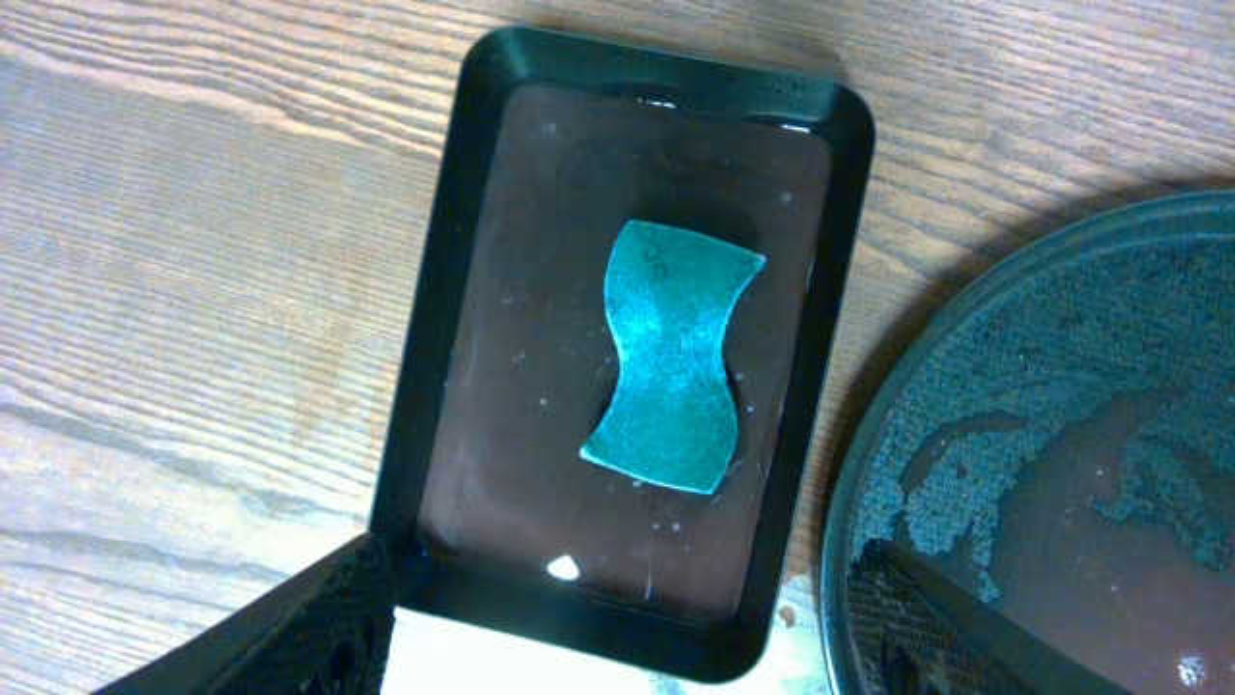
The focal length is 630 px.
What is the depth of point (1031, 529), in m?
0.30
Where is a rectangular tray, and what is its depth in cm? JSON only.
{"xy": [435, 311], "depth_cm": 30.7}
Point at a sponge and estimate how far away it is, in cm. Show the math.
Location: (670, 358)
Edge pixels: (651, 483), (691, 231)
Apparent size = sqrt((691 - 651)^2 + (483 - 231)^2) = 255 px
Actual size: about 11.7 cm
Depth = focal length * actual size / apparent size = 630 * 11.7 / 255 = 28.9 cm
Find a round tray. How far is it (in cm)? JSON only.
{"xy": [1081, 444], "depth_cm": 29.8}
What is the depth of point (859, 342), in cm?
31.5
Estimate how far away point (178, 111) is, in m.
0.35
